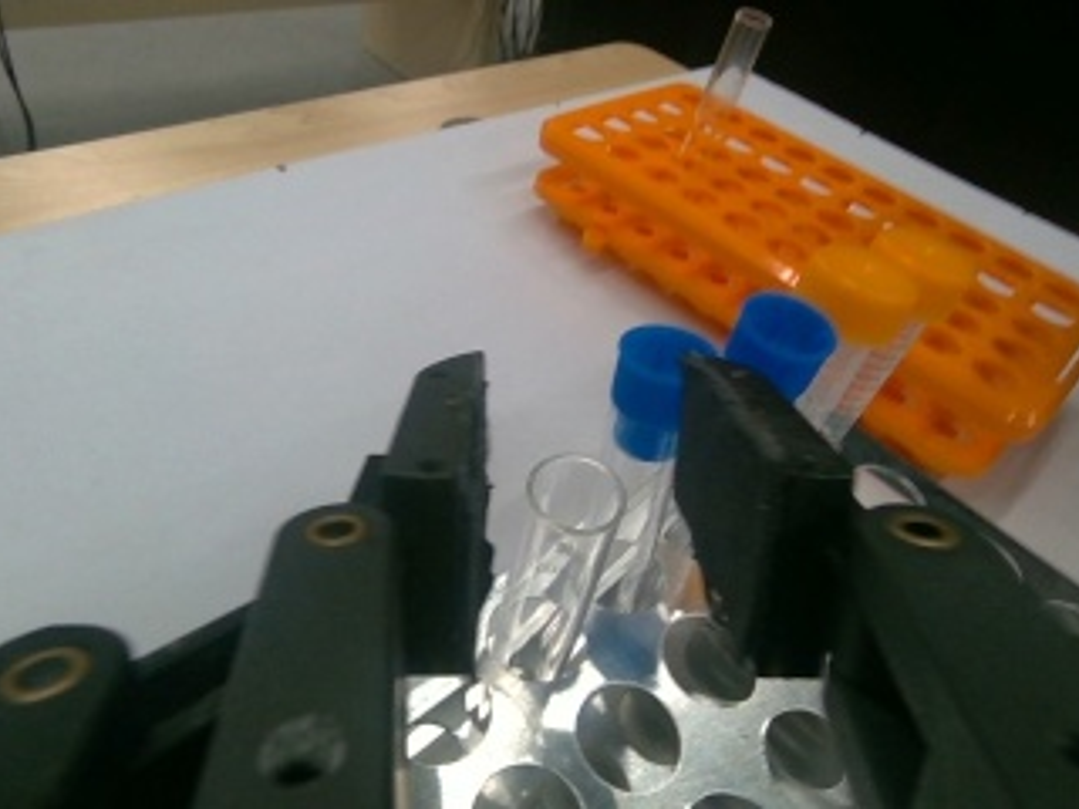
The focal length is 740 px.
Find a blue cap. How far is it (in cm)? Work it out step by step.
Location: (783, 335)
Edge pixels: (743, 313), (820, 366)
Size in the image = sqrt((820 - 743)^2 + (366 - 313)^2) = 93 px
Real size ≈ 1.3 cm
Distance = focal length * real size / size in the image = 740 * 1.3 / 93 = 10.3 cm
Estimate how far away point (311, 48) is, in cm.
211.5
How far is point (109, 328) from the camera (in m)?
0.28
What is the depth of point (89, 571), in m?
0.21
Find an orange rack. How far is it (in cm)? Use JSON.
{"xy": [709, 214], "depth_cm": 30.9}
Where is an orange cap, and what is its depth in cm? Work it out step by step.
Location: (854, 281)
Edge pixels: (819, 249), (898, 328)
Size in the image = sqrt((898 - 819)^2 + (328 - 249)^2) = 112 px
Real size ≈ 2.1 cm
Distance = focal length * real size / size in the image = 740 * 2.1 / 112 = 13.9 cm
